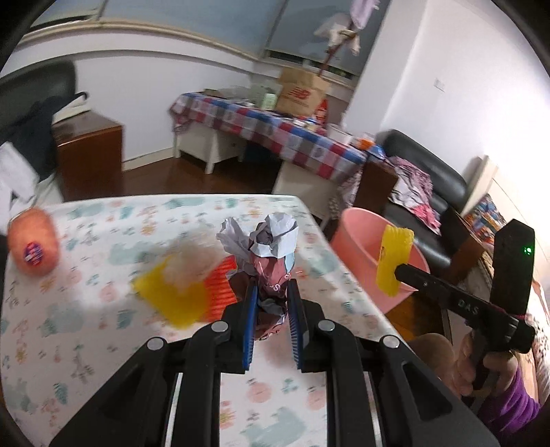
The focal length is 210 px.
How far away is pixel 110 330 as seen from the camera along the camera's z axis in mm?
144

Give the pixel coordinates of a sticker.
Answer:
[32, 246]

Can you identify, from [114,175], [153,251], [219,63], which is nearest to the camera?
[153,251]

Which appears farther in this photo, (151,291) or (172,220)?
(172,220)

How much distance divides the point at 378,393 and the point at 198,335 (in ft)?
0.232

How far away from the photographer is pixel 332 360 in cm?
6.0

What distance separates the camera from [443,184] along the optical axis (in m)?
1.137

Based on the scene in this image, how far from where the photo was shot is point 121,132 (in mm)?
367

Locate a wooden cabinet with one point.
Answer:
(89,151)

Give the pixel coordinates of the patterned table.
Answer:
(103,344)

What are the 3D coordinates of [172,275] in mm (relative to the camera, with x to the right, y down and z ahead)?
(-96, 39, 181)

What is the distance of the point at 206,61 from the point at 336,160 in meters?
1.224

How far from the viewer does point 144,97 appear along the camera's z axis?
93.2 centimetres

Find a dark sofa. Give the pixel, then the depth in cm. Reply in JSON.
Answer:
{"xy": [444, 175], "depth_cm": 112.7}

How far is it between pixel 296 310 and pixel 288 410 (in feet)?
0.461

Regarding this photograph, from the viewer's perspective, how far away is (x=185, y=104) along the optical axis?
46.77 inches

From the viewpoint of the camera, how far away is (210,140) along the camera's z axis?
129.4cm

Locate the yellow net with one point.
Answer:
(392,261)

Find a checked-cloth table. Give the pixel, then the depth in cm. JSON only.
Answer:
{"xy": [275, 131], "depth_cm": 106.4}

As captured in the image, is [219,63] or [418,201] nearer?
[418,201]

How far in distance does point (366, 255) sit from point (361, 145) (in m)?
1.217

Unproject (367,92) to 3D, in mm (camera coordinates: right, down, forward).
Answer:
(696, -1047, 1206)

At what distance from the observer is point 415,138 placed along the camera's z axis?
4.177 ft
